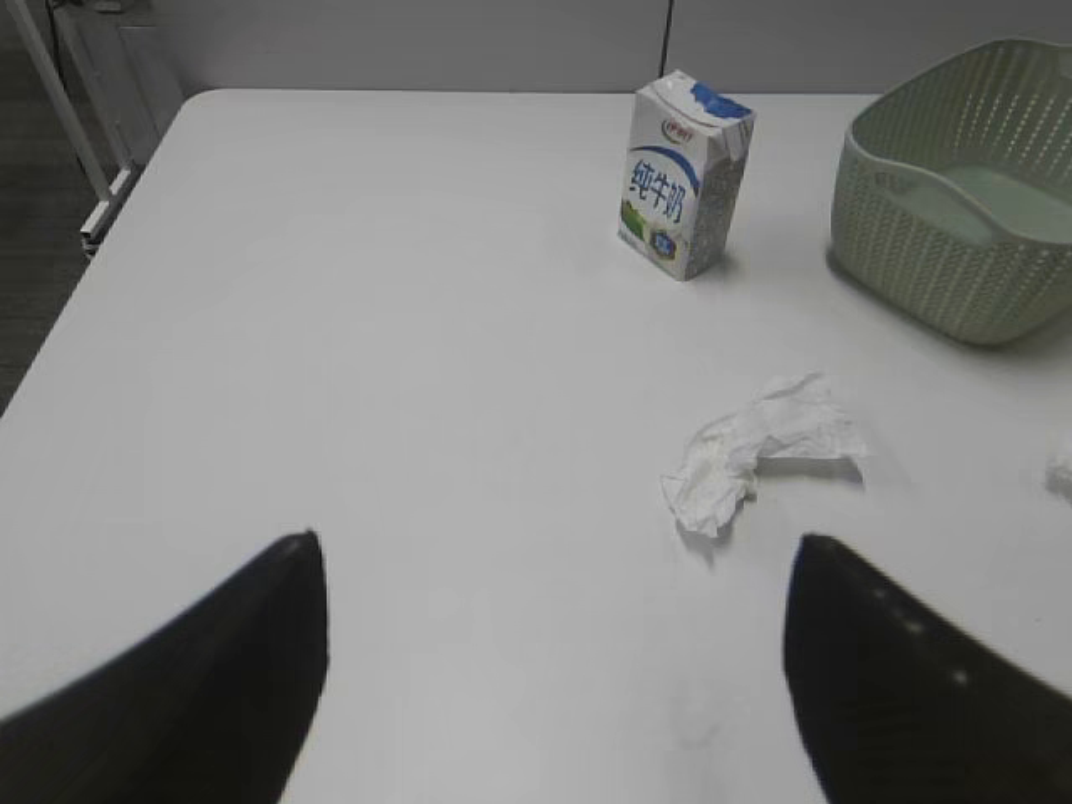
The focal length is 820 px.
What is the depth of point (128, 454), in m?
0.439
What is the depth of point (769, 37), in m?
0.689
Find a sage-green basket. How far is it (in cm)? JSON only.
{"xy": [950, 225], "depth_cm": 44.4}
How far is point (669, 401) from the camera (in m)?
0.464
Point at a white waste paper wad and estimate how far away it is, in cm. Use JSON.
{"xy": [794, 419], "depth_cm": 43.1}
